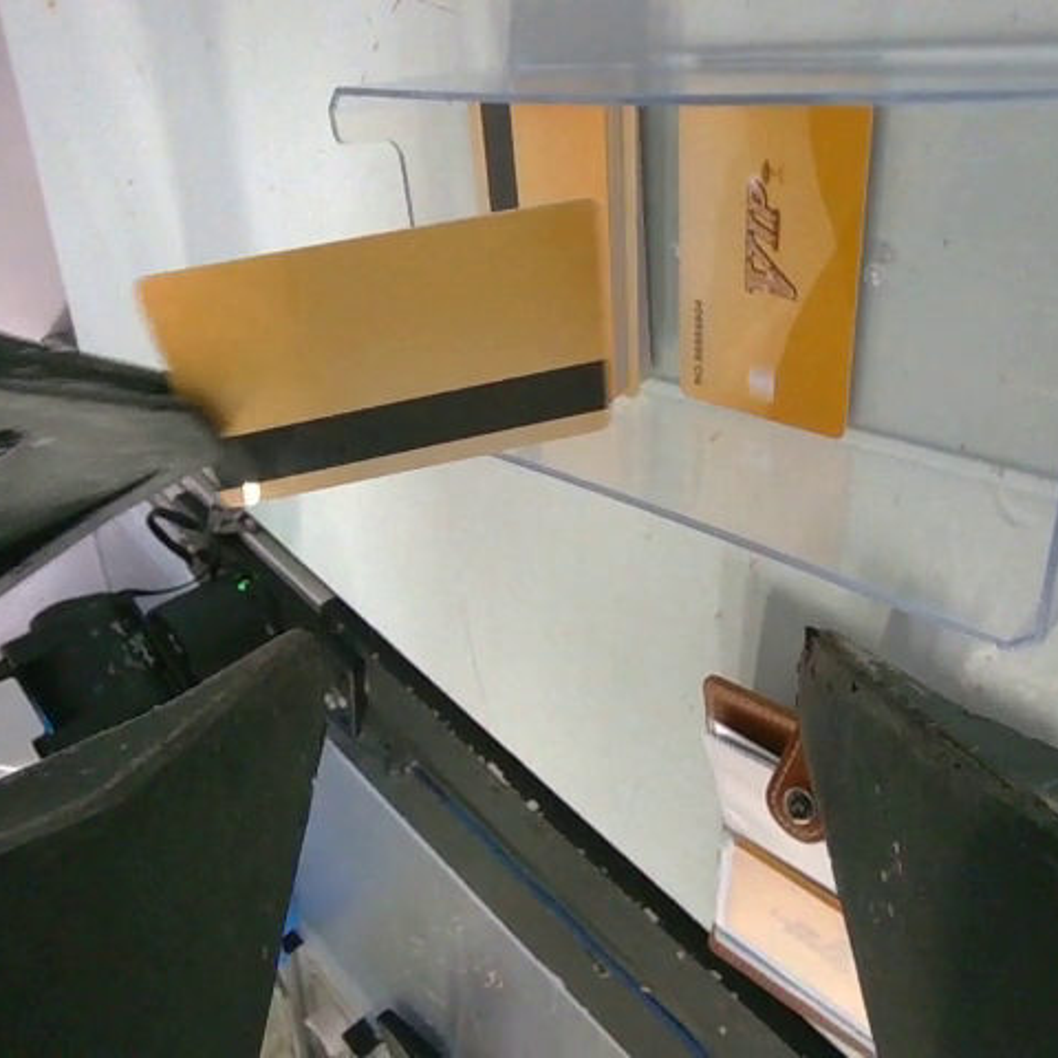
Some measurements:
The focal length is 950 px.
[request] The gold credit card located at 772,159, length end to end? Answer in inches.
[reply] 3.1 inches
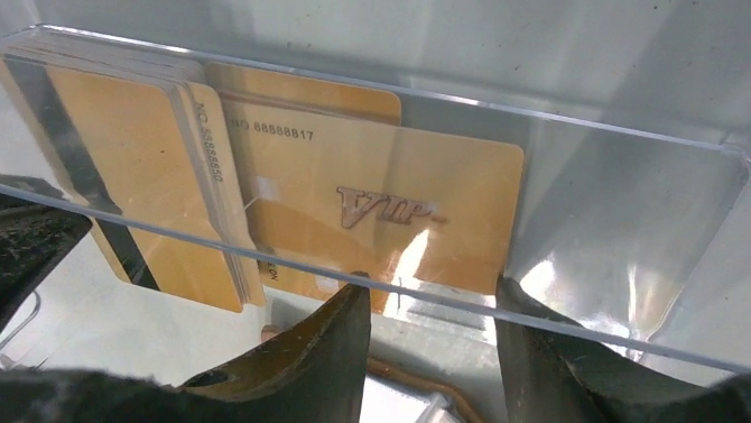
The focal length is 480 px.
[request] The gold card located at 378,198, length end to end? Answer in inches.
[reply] 3.1 inches
